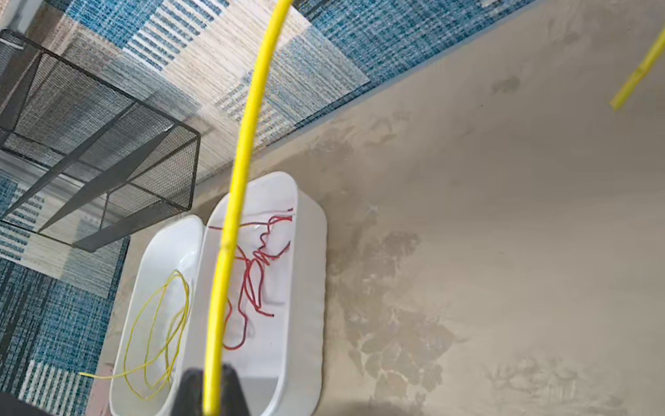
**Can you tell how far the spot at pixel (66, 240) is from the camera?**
82.2 cm

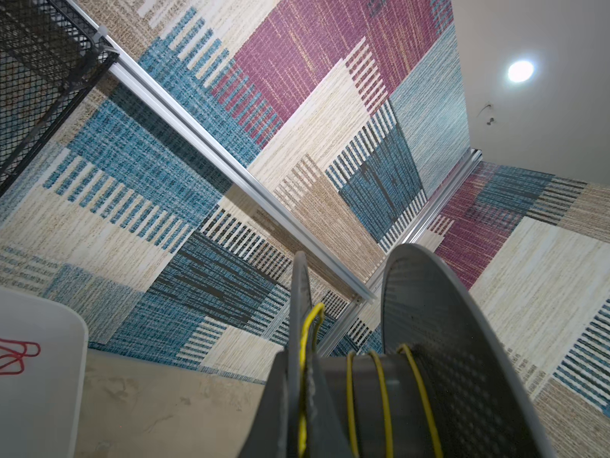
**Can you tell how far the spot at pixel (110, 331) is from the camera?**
46.7 cm

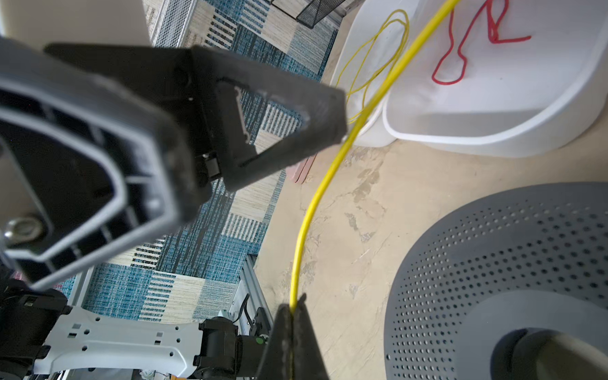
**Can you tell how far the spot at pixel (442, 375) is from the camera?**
15.6 cm

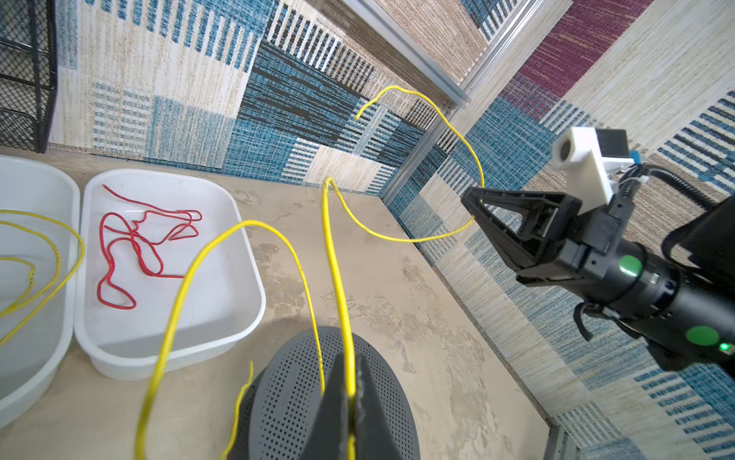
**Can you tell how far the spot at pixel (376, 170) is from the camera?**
83.9 cm

